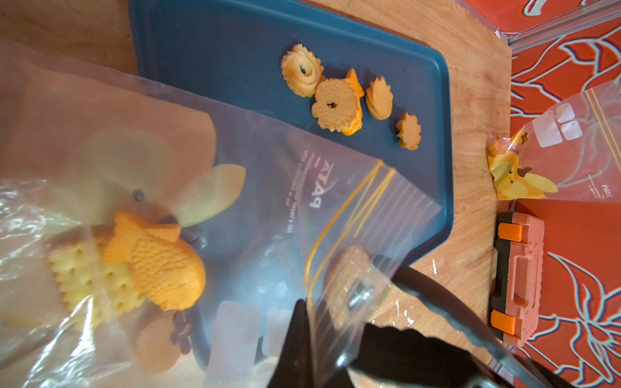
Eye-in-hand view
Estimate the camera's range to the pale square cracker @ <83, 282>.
4.5 in

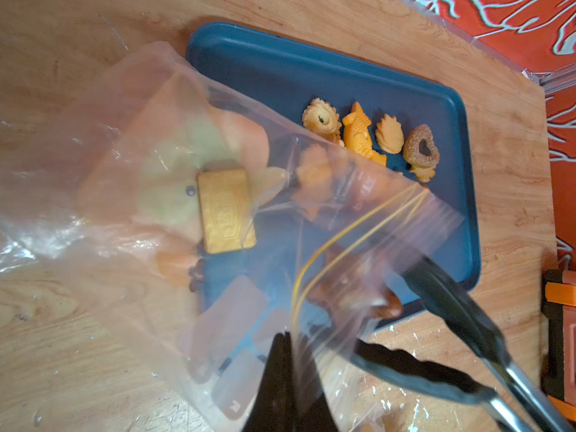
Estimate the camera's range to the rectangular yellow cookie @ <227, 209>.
7.5 in

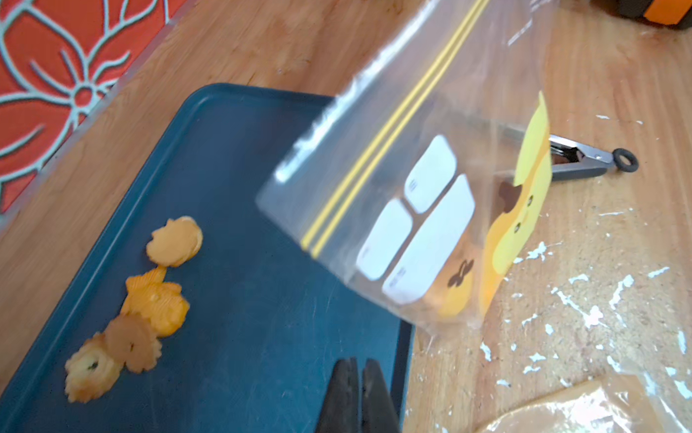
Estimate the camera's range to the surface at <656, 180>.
11.0 in

